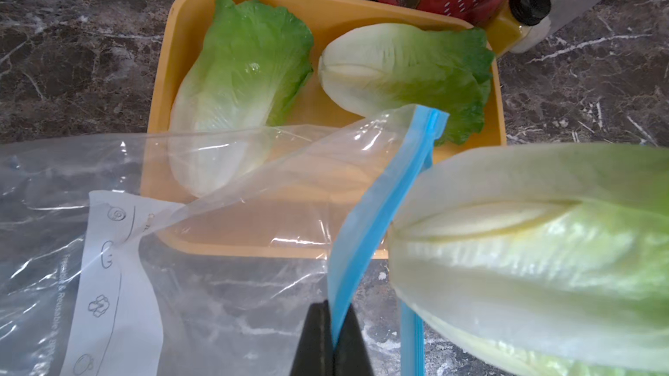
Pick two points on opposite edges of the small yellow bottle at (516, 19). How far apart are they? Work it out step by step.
True size: about 4.2 cm
Endpoints: (502, 4), (528, 31)
Apparent size = sqrt((528 - 502)^2 + (31 - 4)^2) = 37 px
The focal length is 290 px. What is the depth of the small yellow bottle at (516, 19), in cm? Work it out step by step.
Depth = focal length * true size / apparent size = 290 * 4.2 / 37 = 32.9 cm
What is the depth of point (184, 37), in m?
0.29
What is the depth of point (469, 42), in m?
0.30
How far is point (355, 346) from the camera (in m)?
0.07
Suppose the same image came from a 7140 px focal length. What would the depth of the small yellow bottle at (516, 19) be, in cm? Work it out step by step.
Depth = focal length * true size / apparent size = 7140 * 4.2 / 37 = 810.5 cm
